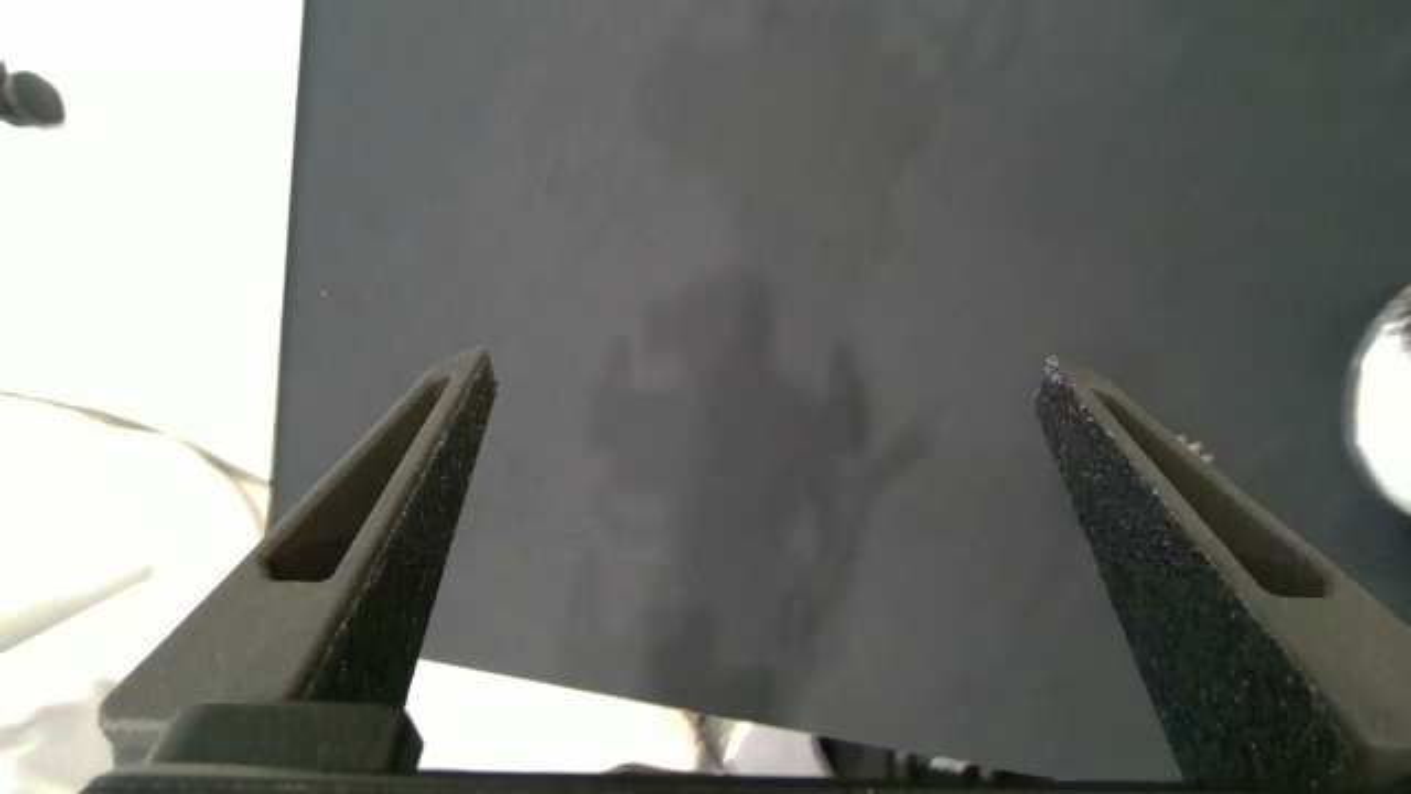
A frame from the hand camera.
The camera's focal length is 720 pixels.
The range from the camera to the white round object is 0.338 m.
